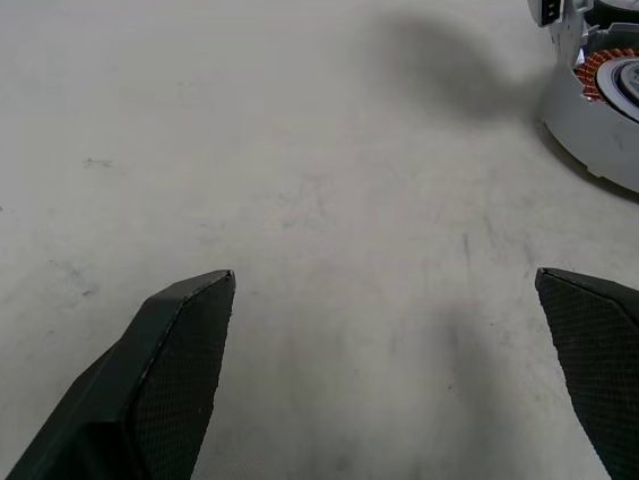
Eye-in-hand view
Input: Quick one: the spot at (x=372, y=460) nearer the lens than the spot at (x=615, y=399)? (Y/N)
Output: N.
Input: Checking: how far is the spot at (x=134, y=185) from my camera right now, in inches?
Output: 5.2 in.
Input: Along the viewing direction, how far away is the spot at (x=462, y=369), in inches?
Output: 4.0 in.
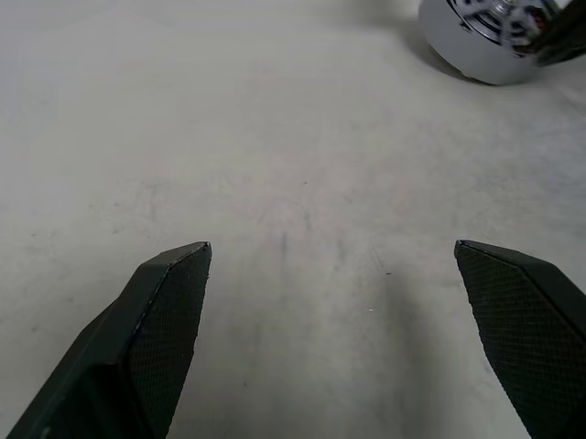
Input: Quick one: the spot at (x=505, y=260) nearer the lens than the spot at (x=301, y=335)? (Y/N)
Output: Y.
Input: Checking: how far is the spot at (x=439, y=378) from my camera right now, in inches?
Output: 3.4 in.
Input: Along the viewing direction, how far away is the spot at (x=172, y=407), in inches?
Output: 2.7 in.
